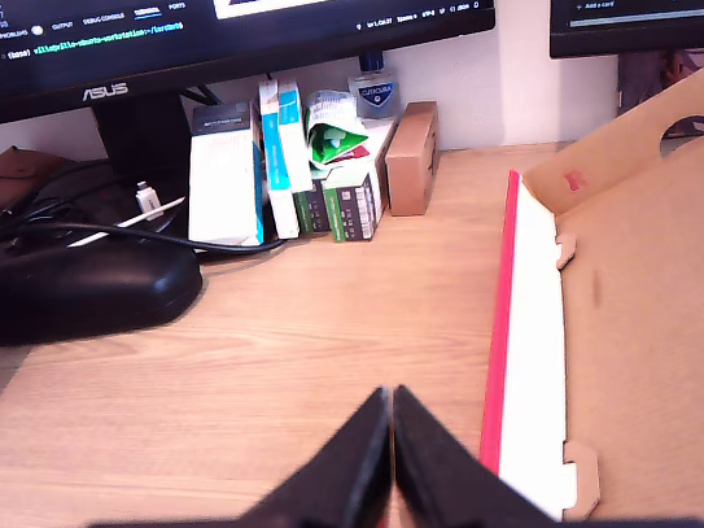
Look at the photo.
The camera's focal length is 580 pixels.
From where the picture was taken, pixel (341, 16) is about 508 millimetres away.
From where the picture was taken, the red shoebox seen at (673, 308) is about 271 millimetres away.
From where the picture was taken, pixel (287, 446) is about 300 millimetres away.
